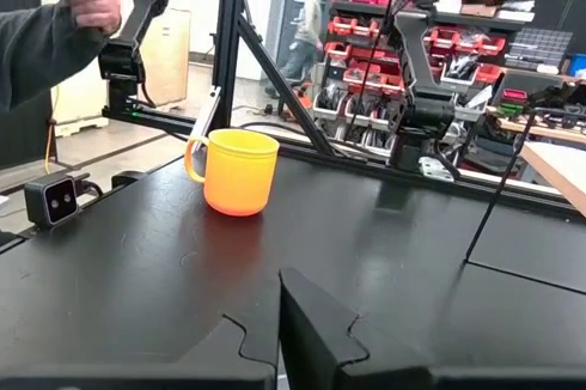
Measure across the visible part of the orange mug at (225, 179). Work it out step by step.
Physical size ~ 11.3 cm
Endpoints: (219, 210), (236, 129)
Size in pixels = sqrt((236 - 219)**2 + (210 - 129)**2) = 83 px
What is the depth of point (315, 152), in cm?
75.4
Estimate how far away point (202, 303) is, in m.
0.34
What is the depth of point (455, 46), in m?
2.07
